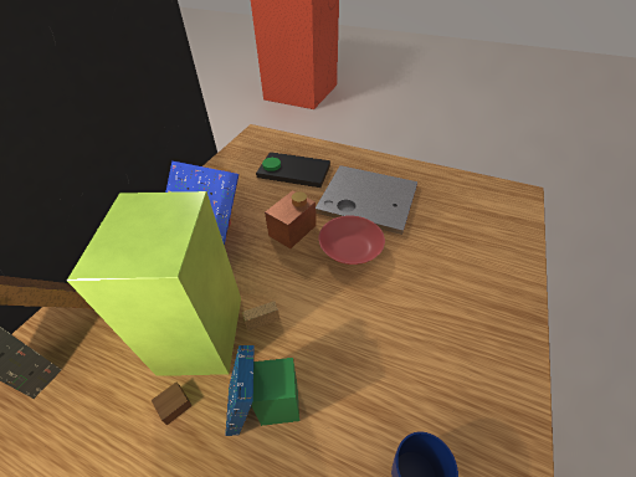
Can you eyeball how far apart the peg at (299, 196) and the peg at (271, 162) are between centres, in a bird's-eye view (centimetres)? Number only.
22.7
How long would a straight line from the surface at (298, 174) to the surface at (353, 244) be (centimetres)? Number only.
26.1
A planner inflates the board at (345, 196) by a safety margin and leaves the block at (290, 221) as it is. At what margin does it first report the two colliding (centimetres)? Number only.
3.2
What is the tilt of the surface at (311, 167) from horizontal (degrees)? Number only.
0
